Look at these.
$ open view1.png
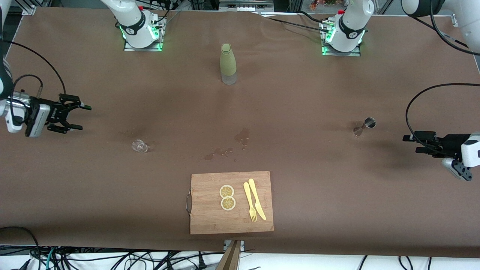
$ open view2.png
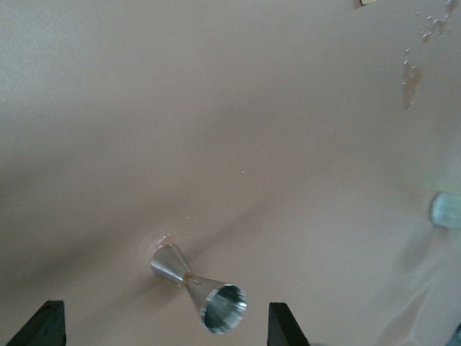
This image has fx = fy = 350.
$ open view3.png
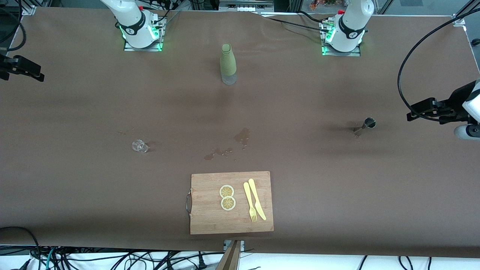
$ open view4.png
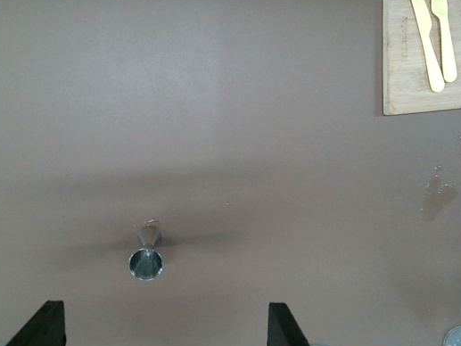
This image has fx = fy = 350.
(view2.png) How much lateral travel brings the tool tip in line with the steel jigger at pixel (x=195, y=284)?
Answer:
right: 1.6 centimeters
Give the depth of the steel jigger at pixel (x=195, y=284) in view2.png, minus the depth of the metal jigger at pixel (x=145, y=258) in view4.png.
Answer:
-13.7 centimeters
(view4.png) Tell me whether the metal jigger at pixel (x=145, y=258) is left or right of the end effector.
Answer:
left
